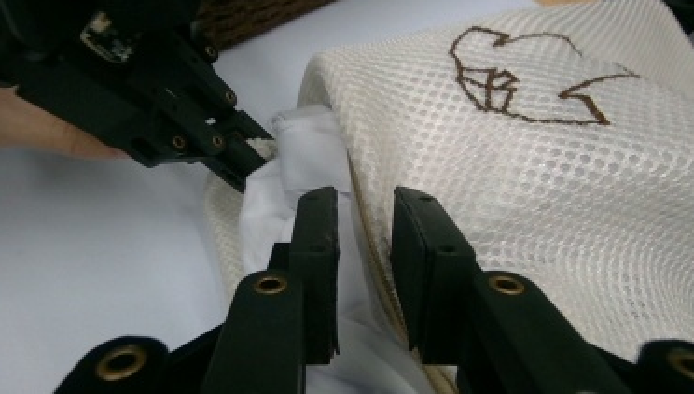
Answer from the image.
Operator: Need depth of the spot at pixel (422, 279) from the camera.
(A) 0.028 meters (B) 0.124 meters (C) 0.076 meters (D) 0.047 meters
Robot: (C)
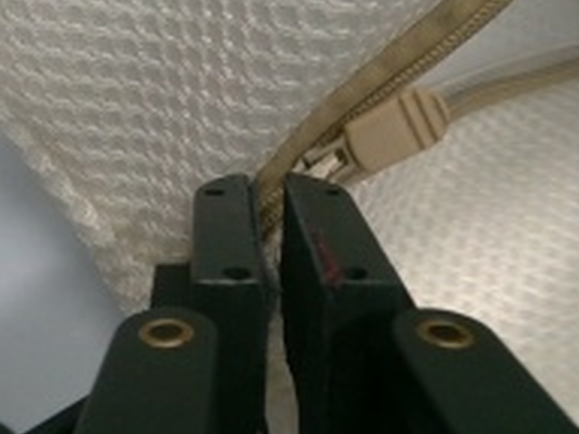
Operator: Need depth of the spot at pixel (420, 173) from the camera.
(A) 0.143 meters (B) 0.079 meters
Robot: (A)
